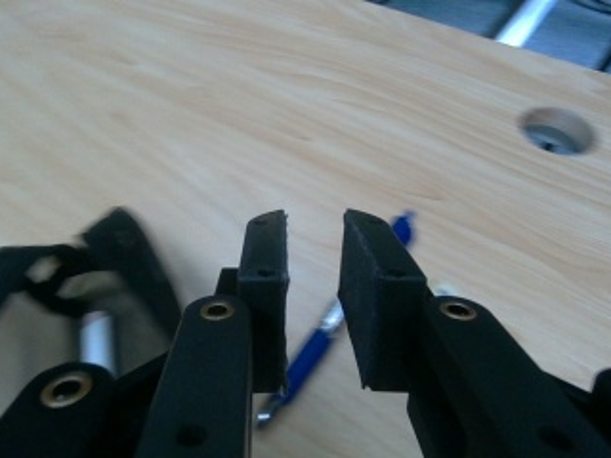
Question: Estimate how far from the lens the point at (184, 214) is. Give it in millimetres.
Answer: 257 mm

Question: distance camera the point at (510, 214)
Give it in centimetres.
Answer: 26.2 cm

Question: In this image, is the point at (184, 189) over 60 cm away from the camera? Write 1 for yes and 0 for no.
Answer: 0

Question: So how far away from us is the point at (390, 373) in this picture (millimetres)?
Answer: 79 mm

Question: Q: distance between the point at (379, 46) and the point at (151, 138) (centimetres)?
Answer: 20.8 cm

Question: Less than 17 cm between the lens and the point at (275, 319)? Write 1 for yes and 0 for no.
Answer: 1

